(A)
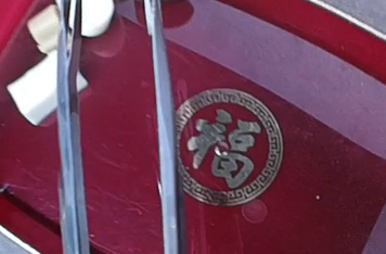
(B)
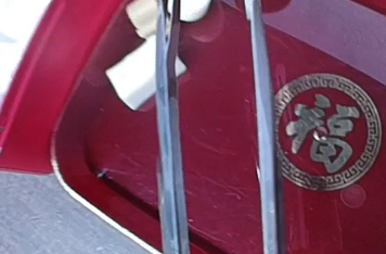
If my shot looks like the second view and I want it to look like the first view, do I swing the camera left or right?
right
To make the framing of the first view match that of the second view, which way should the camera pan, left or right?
left
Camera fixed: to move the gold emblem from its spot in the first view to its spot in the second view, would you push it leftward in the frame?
no
